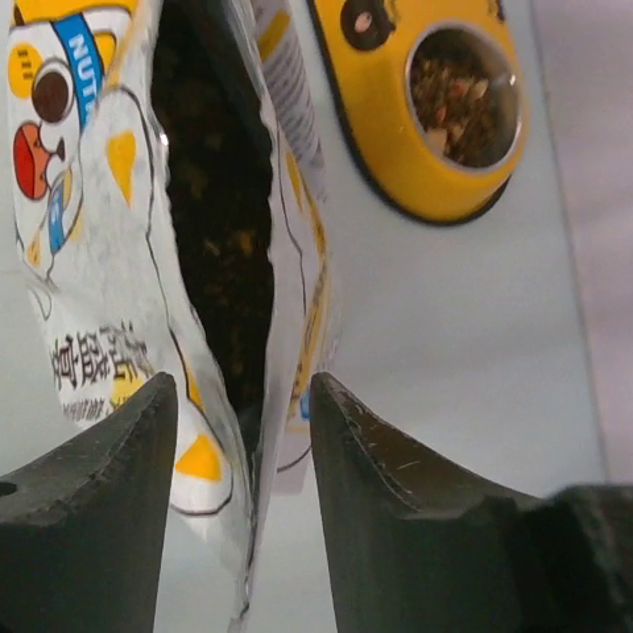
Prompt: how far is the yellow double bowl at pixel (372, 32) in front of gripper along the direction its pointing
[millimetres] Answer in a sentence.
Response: The forward offset of the yellow double bowl at pixel (372, 32) from the gripper's fingertips along the approach axis is 404 millimetres.

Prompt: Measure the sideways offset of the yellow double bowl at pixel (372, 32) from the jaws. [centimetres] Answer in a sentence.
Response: The off-center distance of the yellow double bowl at pixel (372, 32) from the gripper centerline is 10.9 centimetres to the right.

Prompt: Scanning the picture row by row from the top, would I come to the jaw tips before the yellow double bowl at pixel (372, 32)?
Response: No.

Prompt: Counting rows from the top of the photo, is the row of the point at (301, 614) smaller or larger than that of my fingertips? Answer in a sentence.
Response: The row number is larger for the point at (301, 614).

